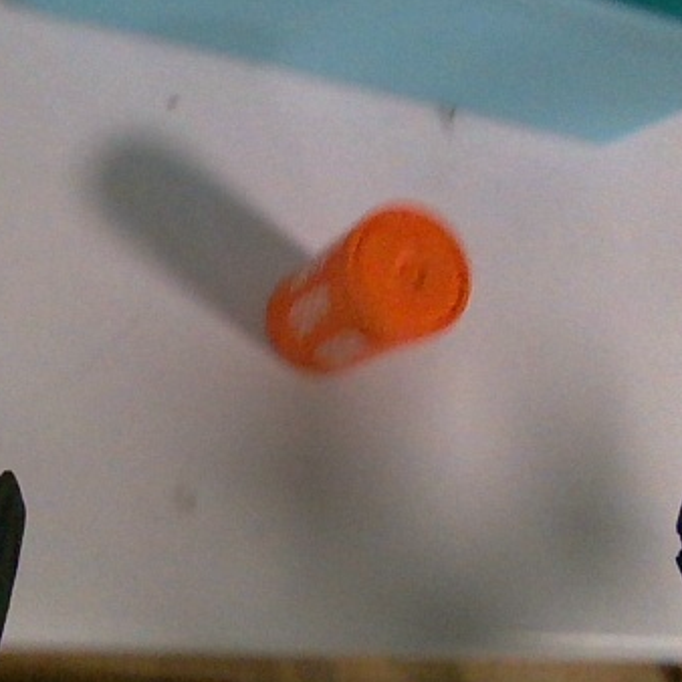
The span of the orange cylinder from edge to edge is 3.9 cm.
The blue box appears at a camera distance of 29.3 cm.
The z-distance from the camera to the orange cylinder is 24.9 cm.
